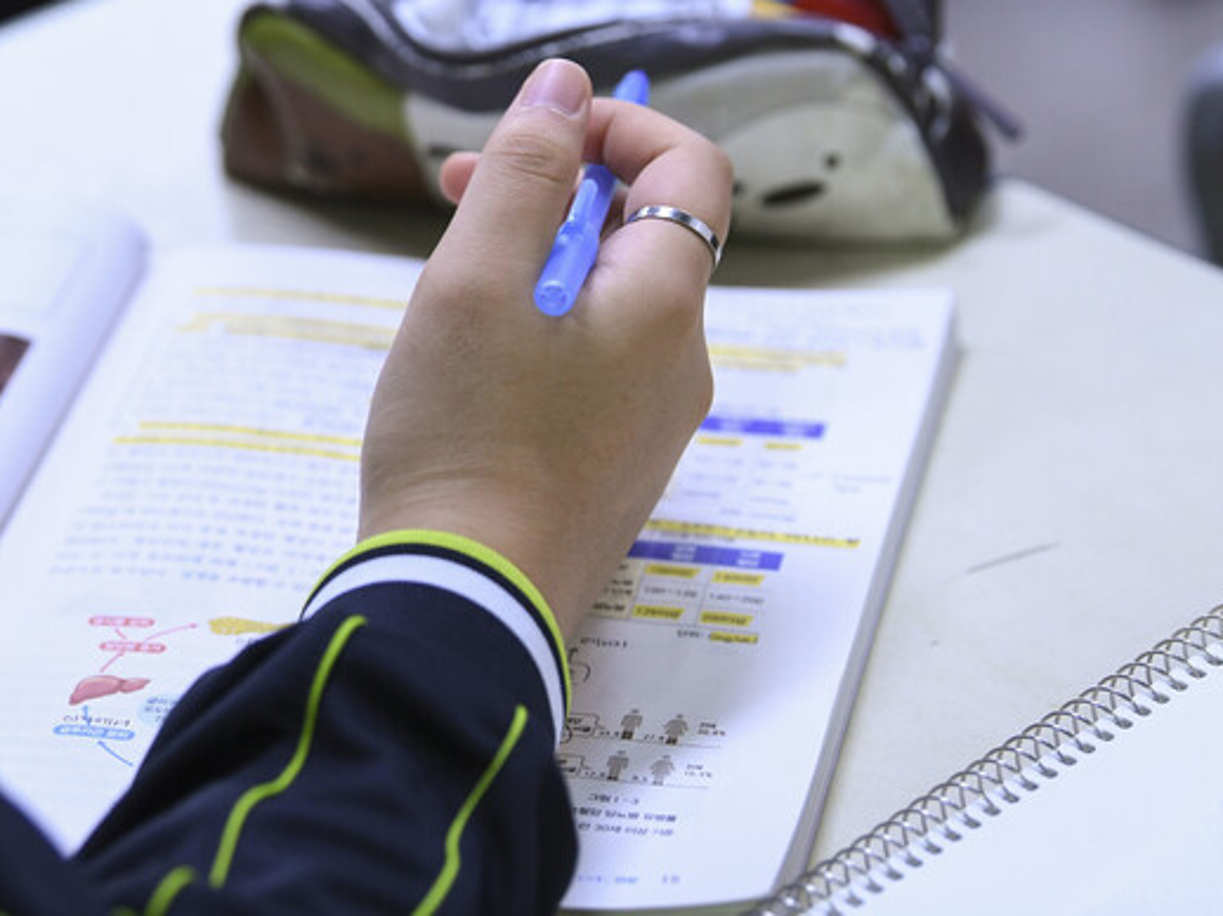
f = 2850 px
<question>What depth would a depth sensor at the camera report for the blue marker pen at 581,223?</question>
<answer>Maybe 69.6cm.</answer>
